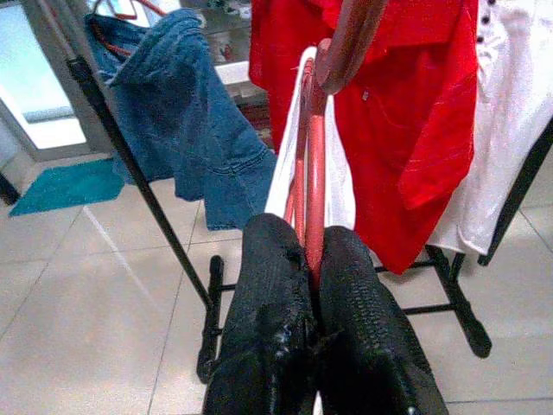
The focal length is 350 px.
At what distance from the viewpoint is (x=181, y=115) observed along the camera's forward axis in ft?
1.71

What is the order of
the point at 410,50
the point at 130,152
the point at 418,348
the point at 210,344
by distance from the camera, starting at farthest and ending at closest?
the point at 210,344, the point at 130,152, the point at 410,50, the point at 418,348

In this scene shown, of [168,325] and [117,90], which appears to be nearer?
[117,90]

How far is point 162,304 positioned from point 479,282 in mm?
887

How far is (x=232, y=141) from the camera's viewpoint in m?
0.46

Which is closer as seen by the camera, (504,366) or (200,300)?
(504,366)

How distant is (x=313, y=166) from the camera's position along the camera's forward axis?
0.291 feet

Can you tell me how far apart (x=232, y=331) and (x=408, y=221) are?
23.66 inches

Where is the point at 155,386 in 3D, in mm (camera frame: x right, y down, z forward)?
(-302, 447, 853)

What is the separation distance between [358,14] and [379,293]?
5.1cm

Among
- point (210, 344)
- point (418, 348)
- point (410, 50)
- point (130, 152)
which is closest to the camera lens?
point (418, 348)

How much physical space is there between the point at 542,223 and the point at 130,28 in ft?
3.83

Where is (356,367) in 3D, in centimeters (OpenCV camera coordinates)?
(1.3, 2.7, 5.7)

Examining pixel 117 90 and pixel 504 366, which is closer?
pixel 117 90

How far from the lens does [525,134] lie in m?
0.51

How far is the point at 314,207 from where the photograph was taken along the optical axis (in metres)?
0.09

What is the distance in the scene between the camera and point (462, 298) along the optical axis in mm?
861

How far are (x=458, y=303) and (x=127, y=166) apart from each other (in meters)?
0.82

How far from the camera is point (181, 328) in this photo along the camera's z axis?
959mm

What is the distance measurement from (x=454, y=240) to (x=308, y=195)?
2.202 feet

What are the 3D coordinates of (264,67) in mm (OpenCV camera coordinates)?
(-21, -240, 603)

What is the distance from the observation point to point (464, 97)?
0.42 meters

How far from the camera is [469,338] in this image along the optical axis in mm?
802
